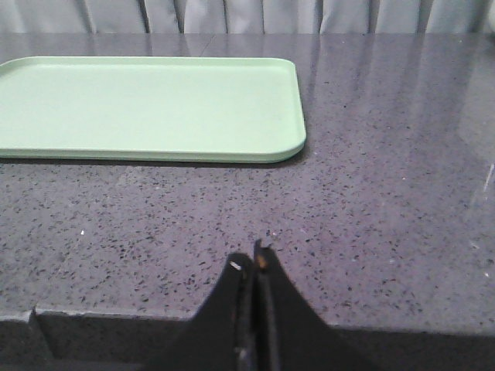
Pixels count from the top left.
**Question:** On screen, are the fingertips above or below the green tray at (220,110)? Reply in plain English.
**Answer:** In the image, the fingertips are below the green tray at (220,110).

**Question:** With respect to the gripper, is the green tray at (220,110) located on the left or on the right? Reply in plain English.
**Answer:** Left, that's it.

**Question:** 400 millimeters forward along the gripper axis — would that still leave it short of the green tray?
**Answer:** No.

